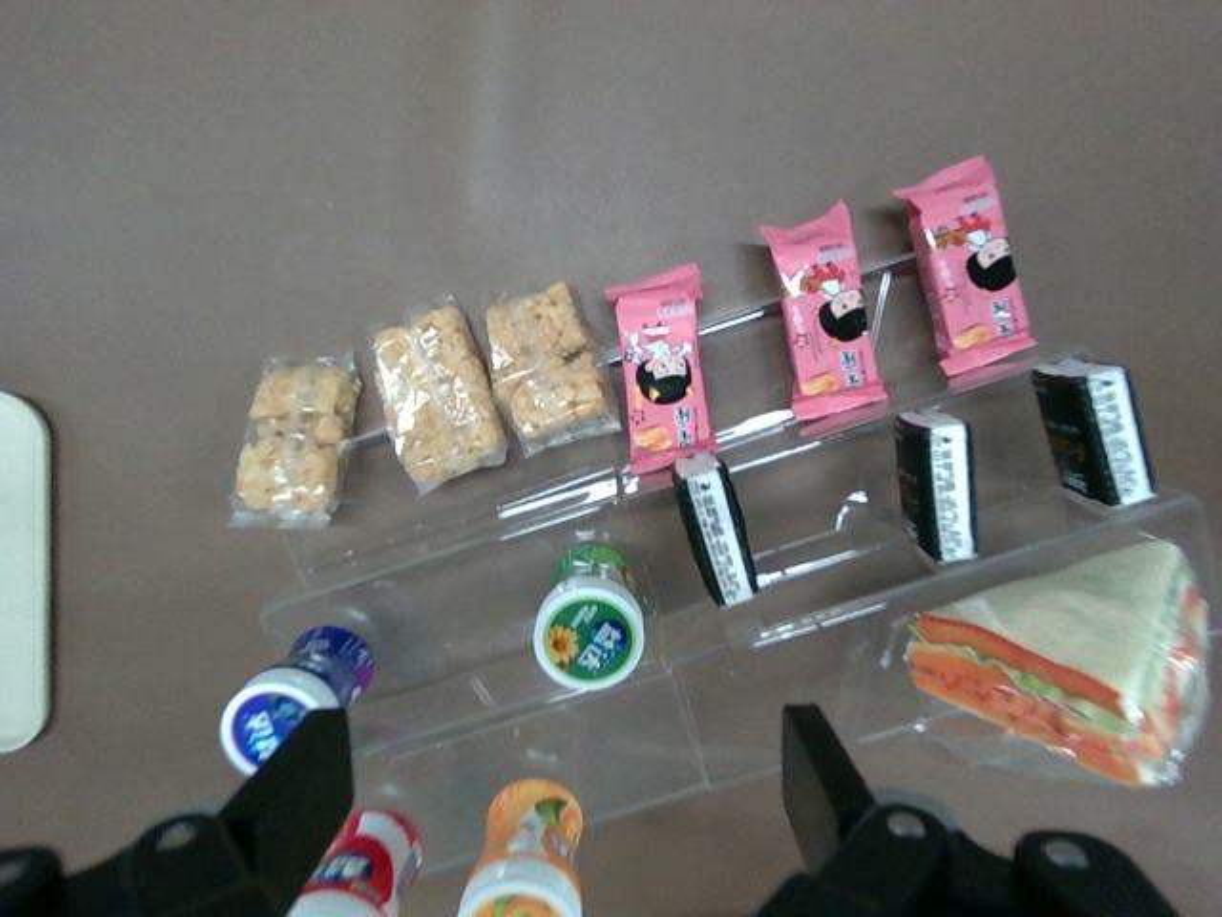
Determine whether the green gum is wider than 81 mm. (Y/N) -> N.
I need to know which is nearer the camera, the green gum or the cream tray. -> The green gum.
